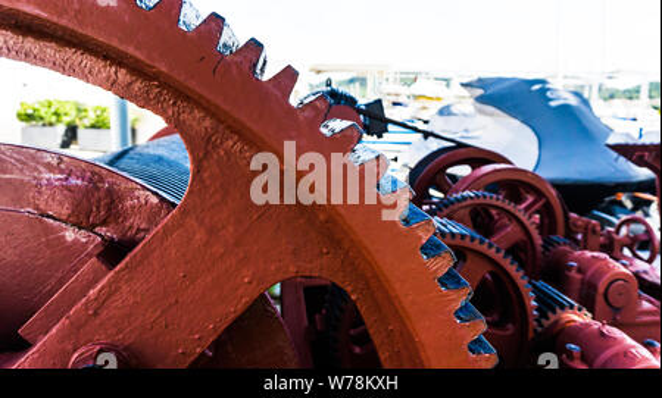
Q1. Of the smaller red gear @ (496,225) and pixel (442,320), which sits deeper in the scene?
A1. the smaller red gear @ (496,225)

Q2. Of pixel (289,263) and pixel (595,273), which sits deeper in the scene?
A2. pixel (595,273)

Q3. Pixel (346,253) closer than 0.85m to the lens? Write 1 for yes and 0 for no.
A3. 0

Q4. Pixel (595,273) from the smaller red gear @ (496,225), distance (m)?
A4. 0.36m

